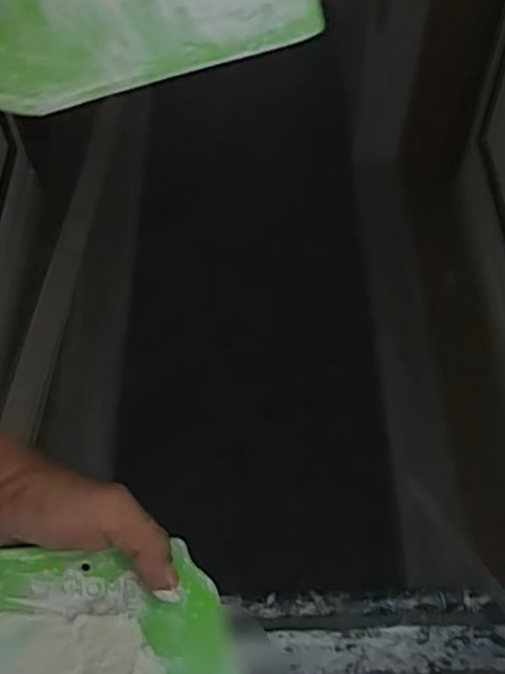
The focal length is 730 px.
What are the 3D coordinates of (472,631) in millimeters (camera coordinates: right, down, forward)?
(335, 449, 1070)

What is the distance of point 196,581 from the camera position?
0.40 metres

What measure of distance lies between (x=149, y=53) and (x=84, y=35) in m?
0.02

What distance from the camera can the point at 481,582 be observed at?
1140 mm

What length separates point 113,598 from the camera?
0.38 metres

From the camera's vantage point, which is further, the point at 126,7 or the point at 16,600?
the point at 16,600

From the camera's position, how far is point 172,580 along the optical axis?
38.5cm

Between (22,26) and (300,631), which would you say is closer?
(22,26)

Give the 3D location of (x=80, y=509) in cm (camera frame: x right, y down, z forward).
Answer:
(-8.9, 8.9, 37.5)

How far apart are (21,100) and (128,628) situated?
259 millimetres

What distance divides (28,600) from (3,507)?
5.0 centimetres

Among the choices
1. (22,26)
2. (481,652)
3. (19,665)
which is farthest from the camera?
(481,652)

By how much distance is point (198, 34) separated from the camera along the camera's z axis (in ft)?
0.81

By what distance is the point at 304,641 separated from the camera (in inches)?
42.20

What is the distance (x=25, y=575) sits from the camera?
1.250 ft

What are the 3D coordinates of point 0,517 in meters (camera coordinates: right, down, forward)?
(-0.130, 0.093, 0.376)

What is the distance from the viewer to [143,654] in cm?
36.2

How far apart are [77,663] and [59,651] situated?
0.037 feet

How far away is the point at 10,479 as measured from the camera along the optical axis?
372mm

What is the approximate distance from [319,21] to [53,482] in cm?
25.1

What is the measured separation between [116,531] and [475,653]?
2.857 feet

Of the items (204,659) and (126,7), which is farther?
(204,659)

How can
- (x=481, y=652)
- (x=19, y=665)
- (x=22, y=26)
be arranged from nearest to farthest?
(x=22, y=26)
(x=19, y=665)
(x=481, y=652)
